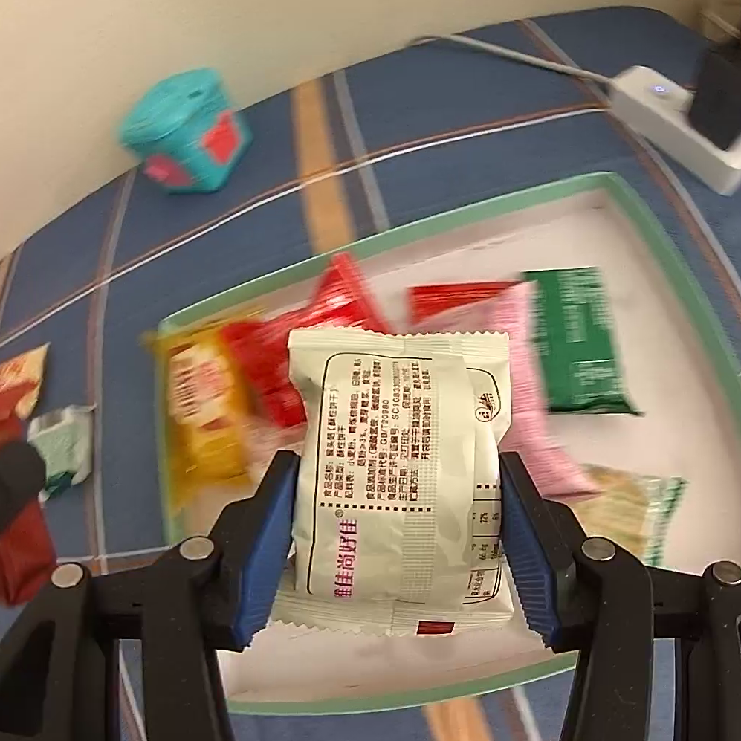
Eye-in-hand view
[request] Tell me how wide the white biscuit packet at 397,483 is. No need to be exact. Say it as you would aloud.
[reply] five centimetres
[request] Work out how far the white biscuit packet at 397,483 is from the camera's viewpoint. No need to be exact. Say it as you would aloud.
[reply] eleven centimetres
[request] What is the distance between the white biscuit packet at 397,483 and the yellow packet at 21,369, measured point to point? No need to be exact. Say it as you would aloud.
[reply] thirty-six centimetres
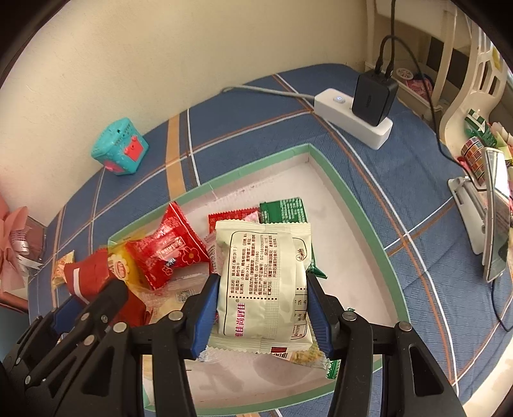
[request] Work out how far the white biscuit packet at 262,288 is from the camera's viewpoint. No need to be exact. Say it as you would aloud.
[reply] eleven centimetres
